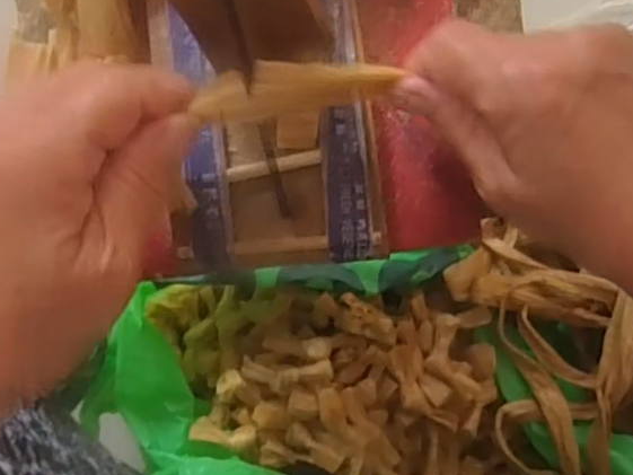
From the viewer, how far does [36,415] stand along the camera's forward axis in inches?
14.73

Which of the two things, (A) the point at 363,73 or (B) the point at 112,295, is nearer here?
(B) the point at 112,295

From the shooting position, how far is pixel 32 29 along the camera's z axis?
0.330m

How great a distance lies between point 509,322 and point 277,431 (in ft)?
0.699

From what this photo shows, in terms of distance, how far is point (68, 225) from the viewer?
211 mm

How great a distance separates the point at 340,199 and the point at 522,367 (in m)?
0.355

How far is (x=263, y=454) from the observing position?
1.827 feet

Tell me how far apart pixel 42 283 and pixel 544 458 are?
0.462 m

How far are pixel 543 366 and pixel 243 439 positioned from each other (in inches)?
9.77

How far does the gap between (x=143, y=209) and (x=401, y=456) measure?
0.405 meters

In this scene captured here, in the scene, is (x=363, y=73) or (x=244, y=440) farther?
(x=244, y=440)

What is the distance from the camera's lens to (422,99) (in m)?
0.251

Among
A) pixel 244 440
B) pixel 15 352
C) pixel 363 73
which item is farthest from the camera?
pixel 244 440

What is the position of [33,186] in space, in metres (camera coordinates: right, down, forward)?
(-0.080, -0.015, 0.204)

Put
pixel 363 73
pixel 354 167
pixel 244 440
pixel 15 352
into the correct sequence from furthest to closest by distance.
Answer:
pixel 244 440
pixel 354 167
pixel 363 73
pixel 15 352

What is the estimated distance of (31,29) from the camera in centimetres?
33.0

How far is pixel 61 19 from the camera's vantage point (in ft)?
1.032

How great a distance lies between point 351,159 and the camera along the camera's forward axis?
0.276 m

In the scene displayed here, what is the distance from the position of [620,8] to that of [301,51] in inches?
16.50

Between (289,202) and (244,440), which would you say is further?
(244,440)

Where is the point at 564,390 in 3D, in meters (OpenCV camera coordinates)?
(0.210, 0.130, 0.577)

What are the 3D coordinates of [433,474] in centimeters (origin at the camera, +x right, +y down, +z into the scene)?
(9.7, 19.4, 56.9)

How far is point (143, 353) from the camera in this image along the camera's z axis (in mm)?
525
